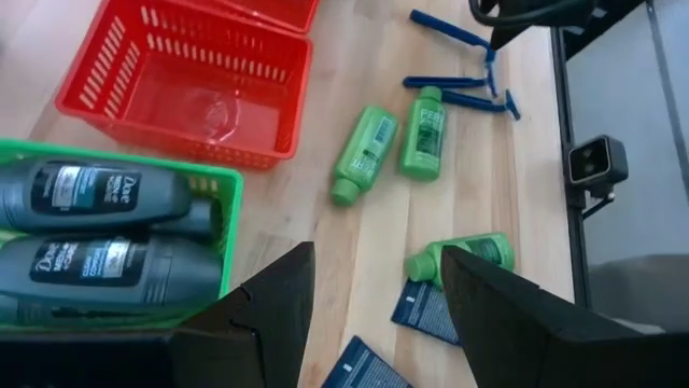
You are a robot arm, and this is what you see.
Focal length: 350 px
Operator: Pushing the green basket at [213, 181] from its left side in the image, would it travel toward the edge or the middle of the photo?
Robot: The middle
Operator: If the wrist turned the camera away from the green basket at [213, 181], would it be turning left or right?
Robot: Right
